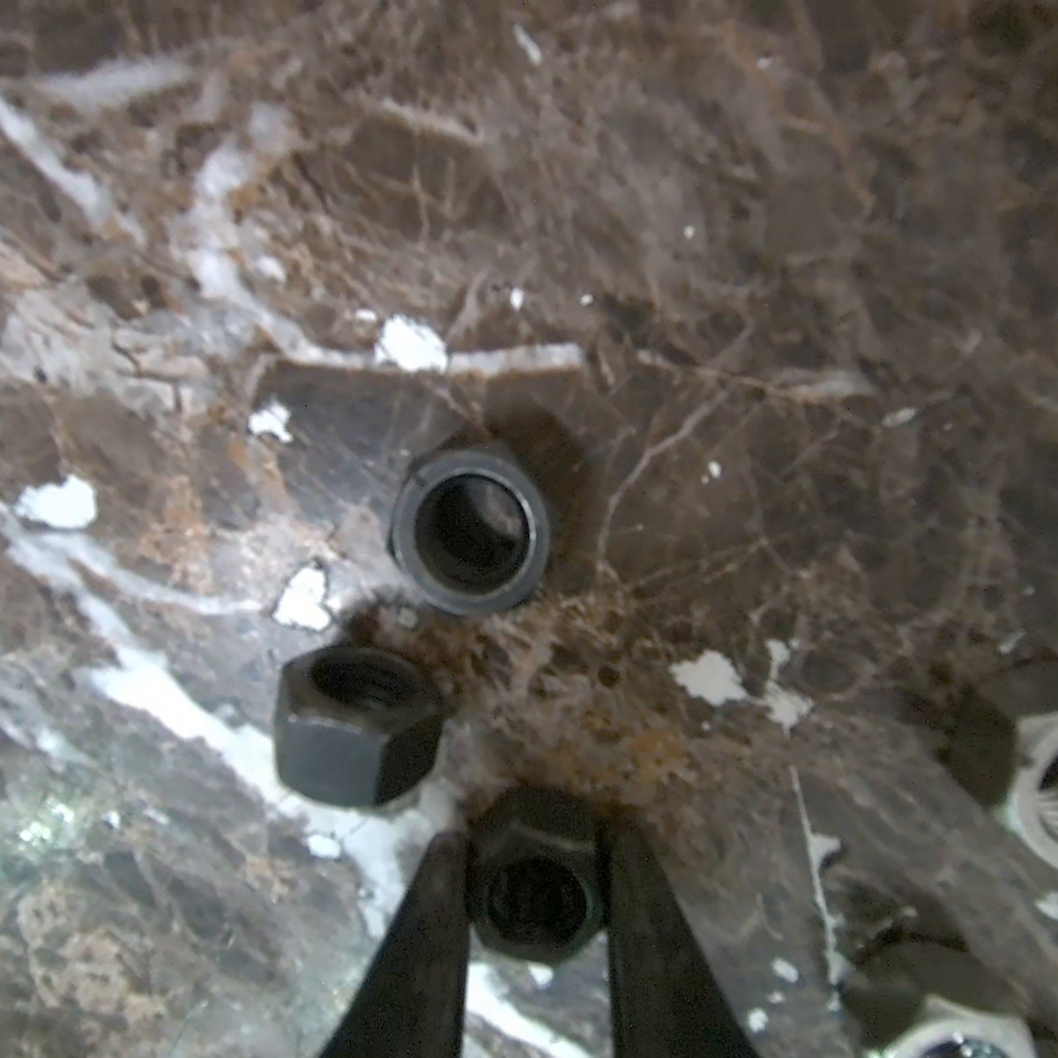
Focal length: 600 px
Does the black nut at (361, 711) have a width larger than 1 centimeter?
Yes.
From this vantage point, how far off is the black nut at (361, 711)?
I'd say 7.4 centimeters.
